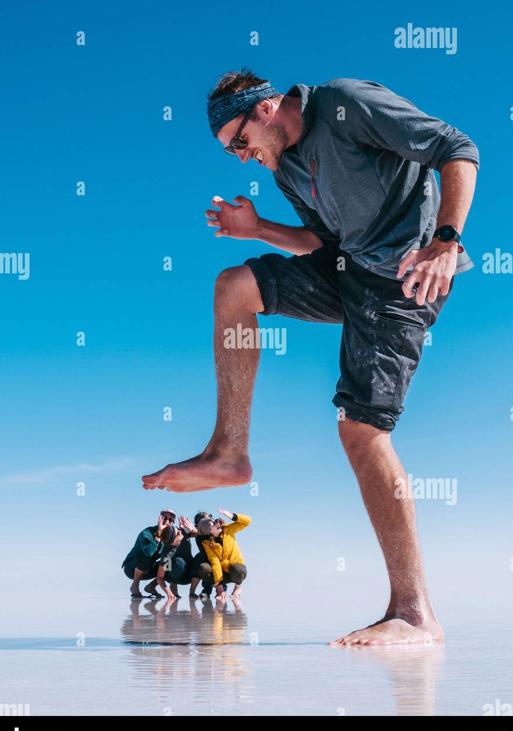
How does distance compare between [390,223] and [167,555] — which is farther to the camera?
[167,555]

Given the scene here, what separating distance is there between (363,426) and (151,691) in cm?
145

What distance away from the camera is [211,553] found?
306 inches

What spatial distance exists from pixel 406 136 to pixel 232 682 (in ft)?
5.99

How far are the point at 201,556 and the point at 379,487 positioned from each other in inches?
207

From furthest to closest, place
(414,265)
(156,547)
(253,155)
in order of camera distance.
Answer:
(156,547), (253,155), (414,265)

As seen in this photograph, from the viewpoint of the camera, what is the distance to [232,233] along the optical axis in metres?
3.39

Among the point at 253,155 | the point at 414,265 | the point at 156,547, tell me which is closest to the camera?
the point at 414,265

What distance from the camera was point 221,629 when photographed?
3.72m

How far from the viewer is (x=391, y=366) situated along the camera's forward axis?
2993 mm

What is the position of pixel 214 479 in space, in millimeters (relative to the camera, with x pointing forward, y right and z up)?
(2943, -151, -410)

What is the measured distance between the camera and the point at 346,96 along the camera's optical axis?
2.90 meters

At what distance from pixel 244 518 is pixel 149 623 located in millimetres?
3794

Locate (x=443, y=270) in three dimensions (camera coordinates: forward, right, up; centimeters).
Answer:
(259, 59, 30)

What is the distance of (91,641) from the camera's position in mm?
3109

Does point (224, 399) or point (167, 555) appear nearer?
point (224, 399)

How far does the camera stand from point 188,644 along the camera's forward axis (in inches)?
115

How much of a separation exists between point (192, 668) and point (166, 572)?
20.0ft

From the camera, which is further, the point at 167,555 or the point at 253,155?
the point at 167,555

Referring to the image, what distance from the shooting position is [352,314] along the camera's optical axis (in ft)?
9.95

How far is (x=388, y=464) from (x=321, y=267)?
788 mm

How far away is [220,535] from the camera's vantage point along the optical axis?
26.0 ft

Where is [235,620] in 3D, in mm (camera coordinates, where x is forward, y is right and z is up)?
(4405, -112, -1371)
